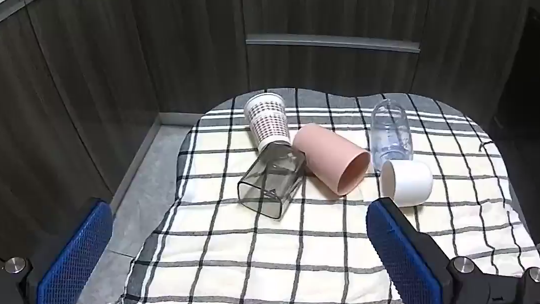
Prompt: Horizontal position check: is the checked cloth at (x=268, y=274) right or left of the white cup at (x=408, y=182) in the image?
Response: left

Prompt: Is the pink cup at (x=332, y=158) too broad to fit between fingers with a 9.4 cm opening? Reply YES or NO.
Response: NO

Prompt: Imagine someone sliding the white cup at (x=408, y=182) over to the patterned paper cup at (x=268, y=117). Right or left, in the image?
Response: left

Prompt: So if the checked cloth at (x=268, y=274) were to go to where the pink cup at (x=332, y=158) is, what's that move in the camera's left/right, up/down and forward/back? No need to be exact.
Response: 9 cm right / 14 cm up / 6 cm forward

